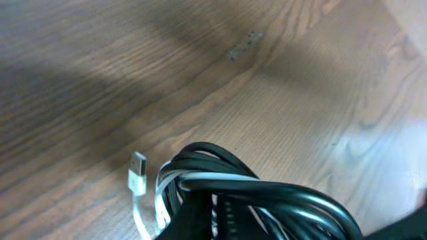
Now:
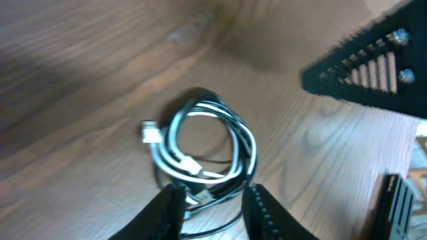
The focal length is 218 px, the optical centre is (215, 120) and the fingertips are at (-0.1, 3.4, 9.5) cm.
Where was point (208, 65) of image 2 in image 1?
[261, 79]
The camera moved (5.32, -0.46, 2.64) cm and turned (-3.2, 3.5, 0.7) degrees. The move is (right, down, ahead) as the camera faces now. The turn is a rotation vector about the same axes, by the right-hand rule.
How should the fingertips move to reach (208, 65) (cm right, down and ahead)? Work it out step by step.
In image 1: (261, 79)
Lens distortion: small
Without the rotation = (261, 79) rotated by (3.2, -3.5, -0.7) degrees = (247, 66)
Disparity in x = 247 - 208 = 39 px
Pixels from centre = 247 - 215 = 32 px
Depth = (focal length · move right - pixels from centre · move ahead) / disparity = (218 · 5.32 - 32 · 2.64) / 39 = (1159.76 - 84.48) / 39 = 1075.28 / 39 = 27.6 cm
Right of the camera = (x - centre x) · depth / focal length = (208 - 215) · 27.6 / 218 = -0.9 cm
Down from the camera = (y - centre y) · depth / focal length = (65 - 120) · 27.6 / 218 = -7.0 cm
Offset = (right, down, depth) - fingertips = (-0.9, -7.0, 27.6) - (-0.1, 3.4, 9.5) = (-0.8, -10.4, 18.1) cm
Between the fingers? no
